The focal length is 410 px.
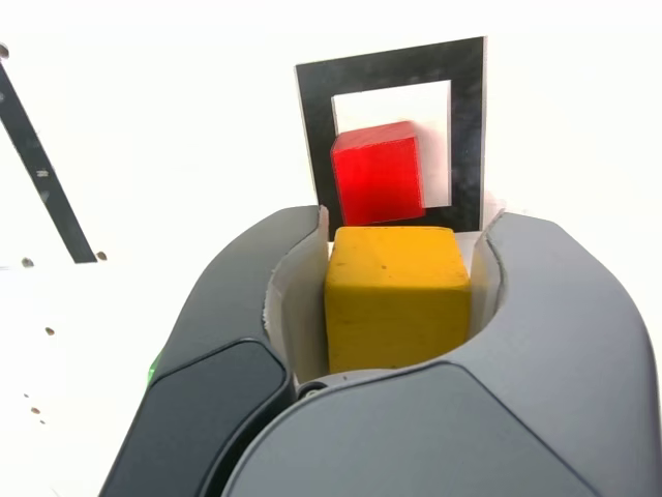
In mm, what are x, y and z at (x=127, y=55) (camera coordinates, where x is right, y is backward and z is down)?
(-112, -222, -108)

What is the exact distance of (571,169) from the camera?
22.2 cm

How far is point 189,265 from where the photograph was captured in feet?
0.94

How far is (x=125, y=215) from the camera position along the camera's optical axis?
0.893 ft

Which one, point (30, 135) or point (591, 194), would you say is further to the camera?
point (30, 135)

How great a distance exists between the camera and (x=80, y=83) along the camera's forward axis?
0.764ft

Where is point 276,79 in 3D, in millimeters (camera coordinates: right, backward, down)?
(-28, -219, -92)

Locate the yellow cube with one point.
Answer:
(396, 298)

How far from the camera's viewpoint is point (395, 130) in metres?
0.20

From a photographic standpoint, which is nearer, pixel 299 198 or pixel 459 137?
pixel 459 137

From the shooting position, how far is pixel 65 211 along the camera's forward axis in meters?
0.28

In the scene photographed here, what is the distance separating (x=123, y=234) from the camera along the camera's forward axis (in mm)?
279

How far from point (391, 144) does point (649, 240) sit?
0.564 feet

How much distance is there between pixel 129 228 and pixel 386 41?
0.665 feet

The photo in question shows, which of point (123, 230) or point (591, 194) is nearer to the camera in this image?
point (591, 194)

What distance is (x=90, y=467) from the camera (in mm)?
429

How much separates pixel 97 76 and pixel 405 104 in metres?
0.18

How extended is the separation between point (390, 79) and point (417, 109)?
0.070 feet
